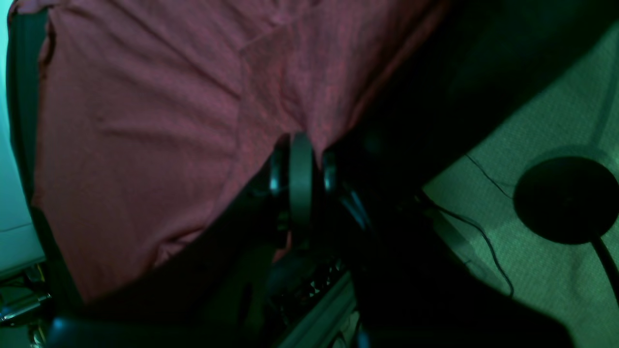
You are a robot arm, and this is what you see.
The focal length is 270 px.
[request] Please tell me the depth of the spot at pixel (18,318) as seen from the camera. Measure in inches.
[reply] 28.4
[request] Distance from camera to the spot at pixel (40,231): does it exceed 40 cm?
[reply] yes
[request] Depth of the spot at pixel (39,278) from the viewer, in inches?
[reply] 29.0
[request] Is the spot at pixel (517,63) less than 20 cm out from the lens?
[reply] yes
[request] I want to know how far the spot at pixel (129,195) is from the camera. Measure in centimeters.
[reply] 28.9
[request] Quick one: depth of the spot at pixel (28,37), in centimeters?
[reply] 36.7
